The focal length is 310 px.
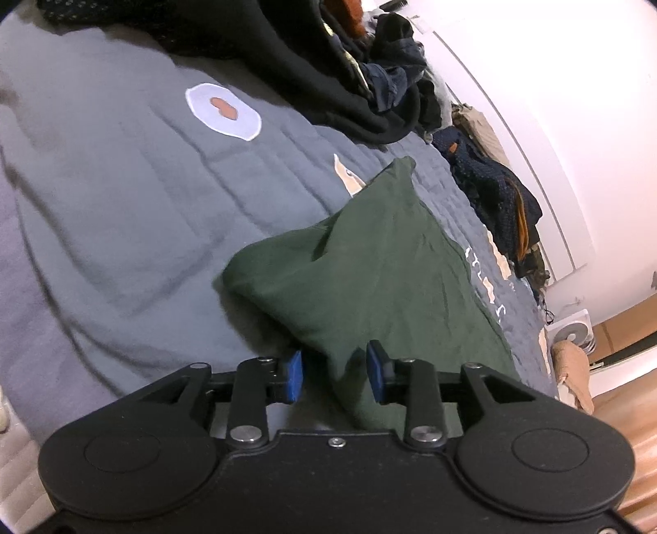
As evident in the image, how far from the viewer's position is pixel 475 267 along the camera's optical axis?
537mm

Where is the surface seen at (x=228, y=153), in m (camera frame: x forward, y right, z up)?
(0.189, -0.074, 0.079)

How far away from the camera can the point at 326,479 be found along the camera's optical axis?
1.85 inches

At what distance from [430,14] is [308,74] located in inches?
70.41

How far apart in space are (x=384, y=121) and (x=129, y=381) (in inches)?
15.79

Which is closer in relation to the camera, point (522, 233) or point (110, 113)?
point (110, 113)

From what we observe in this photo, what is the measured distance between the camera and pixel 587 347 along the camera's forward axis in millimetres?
1481

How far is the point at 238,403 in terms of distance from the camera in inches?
2.85

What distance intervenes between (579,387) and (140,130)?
1.971m

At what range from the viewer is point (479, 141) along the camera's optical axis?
120.2 cm

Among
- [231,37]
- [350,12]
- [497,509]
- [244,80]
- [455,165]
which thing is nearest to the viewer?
[497,509]

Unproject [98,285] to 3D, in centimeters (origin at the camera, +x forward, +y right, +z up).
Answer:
(10.3, -10.2, -0.6)

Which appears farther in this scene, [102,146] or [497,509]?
[102,146]

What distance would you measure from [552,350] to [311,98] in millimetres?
1975

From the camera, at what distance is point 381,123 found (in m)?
0.371

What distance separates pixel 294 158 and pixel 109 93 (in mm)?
160

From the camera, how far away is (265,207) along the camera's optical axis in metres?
0.197

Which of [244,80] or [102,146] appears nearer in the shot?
[102,146]

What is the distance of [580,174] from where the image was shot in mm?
1333

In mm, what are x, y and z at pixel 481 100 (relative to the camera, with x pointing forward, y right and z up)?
(1391, 810, 958)

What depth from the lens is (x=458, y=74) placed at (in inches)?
54.17

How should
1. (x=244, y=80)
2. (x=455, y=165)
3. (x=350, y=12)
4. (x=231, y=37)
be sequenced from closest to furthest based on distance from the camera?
(x=231, y=37)
(x=244, y=80)
(x=350, y=12)
(x=455, y=165)

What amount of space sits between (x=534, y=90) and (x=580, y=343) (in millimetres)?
1599
